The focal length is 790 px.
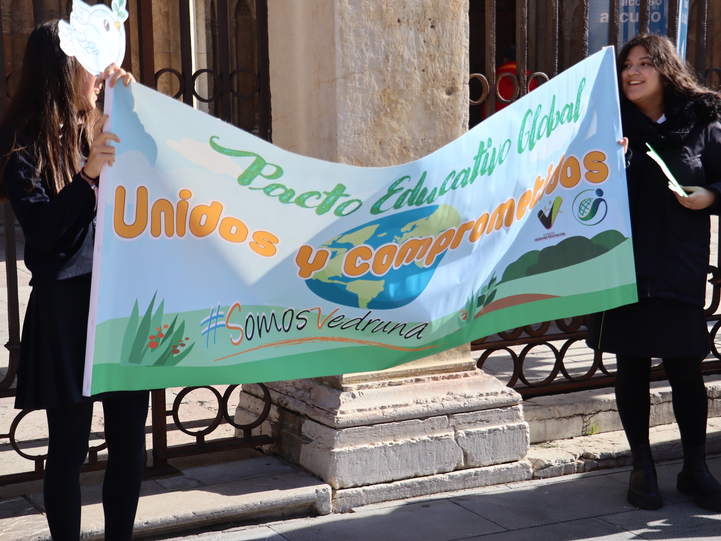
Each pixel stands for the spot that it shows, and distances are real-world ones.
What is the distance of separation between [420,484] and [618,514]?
856 millimetres

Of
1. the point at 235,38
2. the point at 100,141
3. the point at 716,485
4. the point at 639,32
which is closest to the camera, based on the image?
the point at 100,141

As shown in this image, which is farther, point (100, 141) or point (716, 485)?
point (716, 485)

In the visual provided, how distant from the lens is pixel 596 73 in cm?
331

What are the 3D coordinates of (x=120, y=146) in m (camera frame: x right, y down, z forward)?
(-0.73, -0.38, 2.41)

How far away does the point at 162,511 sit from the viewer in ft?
10.3

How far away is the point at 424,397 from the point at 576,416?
1087 millimetres

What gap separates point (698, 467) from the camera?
350cm

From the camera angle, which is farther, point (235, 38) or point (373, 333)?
point (235, 38)

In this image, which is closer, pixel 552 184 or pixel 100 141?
pixel 100 141

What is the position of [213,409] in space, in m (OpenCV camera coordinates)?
(-0.82, 0.77, 4.39)

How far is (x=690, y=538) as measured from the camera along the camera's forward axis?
3.15 m

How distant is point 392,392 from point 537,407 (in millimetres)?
983

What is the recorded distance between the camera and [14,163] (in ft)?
7.73

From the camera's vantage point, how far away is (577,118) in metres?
3.26

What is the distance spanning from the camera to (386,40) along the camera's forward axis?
11.1 ft

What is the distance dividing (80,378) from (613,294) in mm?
2102

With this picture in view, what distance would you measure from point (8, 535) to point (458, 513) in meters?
1.80

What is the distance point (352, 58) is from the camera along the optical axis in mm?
3338

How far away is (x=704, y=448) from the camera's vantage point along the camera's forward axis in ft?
11.7

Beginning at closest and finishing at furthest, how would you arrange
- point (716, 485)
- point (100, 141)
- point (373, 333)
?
1. point (100, 141)
2. point (373, 333)
3. point (716, 485)

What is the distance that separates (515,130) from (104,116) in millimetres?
1552

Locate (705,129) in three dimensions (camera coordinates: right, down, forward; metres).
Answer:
(1.46, -0.60, 3.37)
